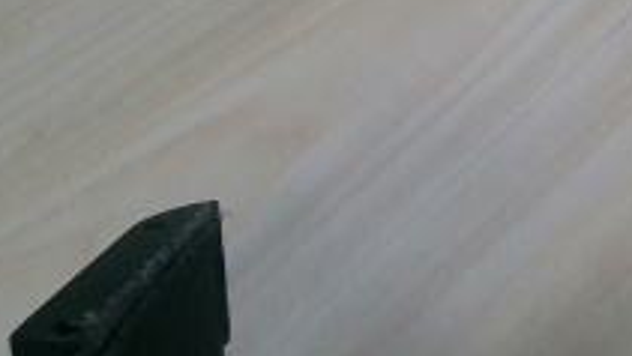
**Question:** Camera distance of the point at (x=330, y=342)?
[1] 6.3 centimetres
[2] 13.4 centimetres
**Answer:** [2] 13.4 centimetres

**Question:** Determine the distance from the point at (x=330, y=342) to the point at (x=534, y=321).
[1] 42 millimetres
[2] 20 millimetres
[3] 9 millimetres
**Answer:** [1] 42 millimetres

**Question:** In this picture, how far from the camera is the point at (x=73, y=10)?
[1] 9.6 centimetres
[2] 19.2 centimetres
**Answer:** [2] 19.2 centimetres

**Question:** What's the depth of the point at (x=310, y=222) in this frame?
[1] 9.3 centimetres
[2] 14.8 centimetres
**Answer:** [2] 14.8 centimetres

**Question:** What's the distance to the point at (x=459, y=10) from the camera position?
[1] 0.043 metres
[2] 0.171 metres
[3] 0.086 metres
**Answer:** [2] 0.171 metres

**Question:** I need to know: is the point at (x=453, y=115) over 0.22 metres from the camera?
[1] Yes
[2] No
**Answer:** [2] No

